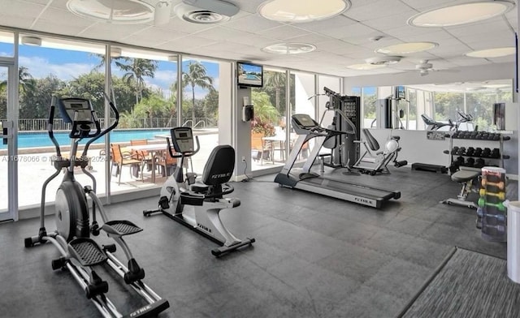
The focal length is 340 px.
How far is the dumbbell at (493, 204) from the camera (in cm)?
382.8
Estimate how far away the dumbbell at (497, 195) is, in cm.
384.7
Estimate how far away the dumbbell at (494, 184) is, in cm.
382.4
